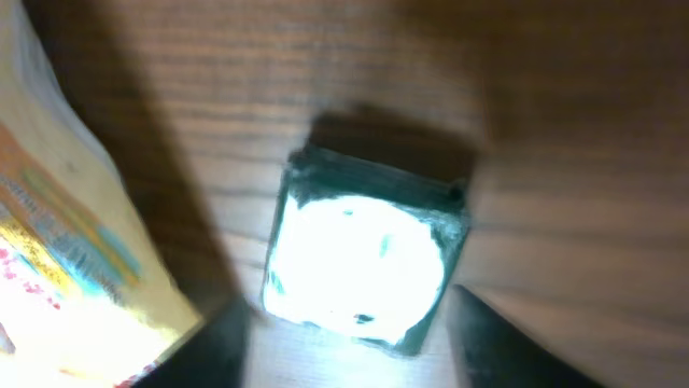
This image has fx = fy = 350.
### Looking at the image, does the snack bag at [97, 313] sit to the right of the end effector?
No.

